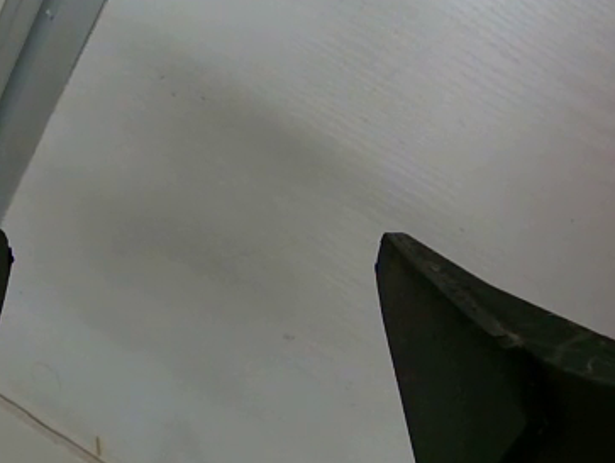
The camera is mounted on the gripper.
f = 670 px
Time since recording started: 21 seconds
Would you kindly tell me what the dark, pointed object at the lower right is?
It looks like a finger of the gripper holding the camera.
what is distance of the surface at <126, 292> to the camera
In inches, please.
approx. 13.3 inches
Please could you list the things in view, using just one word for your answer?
Gripper, tabletop, rail
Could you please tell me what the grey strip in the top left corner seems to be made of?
Metal, probably aluminium
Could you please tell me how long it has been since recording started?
It has been 21 seconds since recording started.
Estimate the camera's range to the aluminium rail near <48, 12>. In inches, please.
approx. 12.2 inches
